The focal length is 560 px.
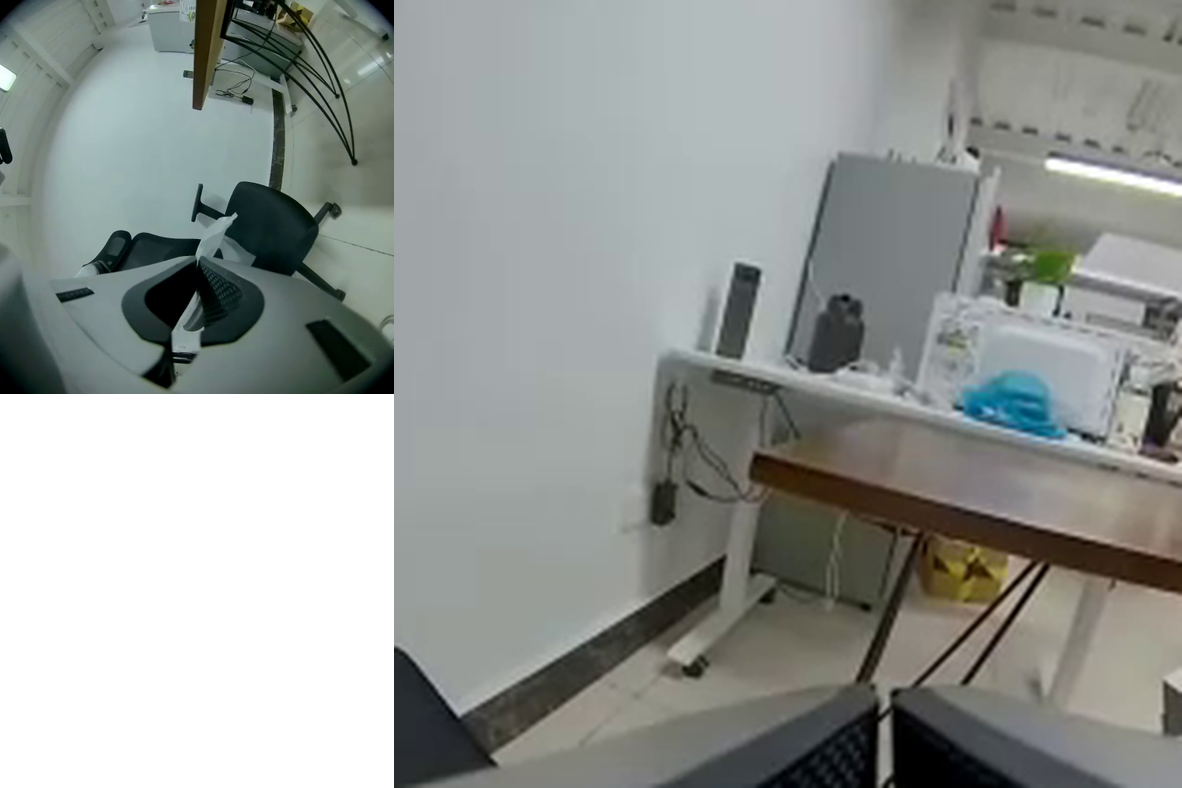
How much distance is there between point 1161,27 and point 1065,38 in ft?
1.638

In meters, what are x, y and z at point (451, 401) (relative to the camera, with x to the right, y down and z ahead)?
(-0.473, 0.008, 0.741)

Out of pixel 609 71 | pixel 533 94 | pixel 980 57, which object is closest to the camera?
pixel 533 94

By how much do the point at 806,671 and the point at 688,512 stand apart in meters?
0.513

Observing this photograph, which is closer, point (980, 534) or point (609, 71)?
point (980, 534)

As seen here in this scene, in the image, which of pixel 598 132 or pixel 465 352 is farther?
pixel 598 132

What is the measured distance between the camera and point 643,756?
0.076 metres

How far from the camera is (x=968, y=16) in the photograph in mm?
2219

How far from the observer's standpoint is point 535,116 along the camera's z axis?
0.745 m

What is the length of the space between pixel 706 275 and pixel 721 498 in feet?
1.987

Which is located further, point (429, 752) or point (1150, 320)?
point (1150, 320)

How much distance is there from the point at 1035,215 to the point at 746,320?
10.891 ft

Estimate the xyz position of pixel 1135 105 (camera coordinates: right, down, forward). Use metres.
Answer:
(2.094, -1.829, 2.834)

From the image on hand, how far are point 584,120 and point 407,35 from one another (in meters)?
0.321

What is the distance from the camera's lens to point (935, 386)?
1069 millimetres

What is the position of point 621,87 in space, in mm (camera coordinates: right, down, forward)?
(-290, -515, 876)

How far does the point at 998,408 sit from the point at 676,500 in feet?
2.631

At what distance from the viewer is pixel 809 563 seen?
5.587 feet

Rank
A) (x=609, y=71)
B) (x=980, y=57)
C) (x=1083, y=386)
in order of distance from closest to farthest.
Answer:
(x=609, y=71)
(x=1083, y=386)
(x=980, y=57)

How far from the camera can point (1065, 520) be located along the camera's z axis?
0.438 m

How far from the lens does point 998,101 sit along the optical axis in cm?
340.9

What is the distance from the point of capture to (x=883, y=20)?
184.8 centimetres

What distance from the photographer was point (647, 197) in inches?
40.26
